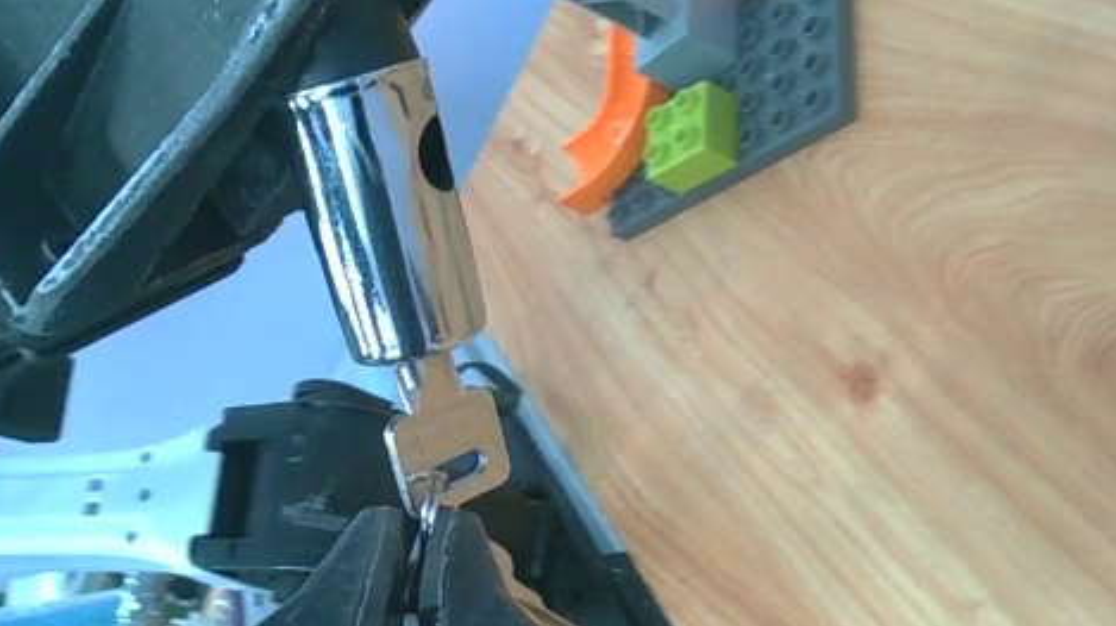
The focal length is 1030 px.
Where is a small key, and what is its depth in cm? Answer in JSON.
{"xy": [443, 439], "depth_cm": 14.9}
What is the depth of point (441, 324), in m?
0.14
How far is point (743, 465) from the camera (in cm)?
37.3
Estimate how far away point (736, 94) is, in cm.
41.0
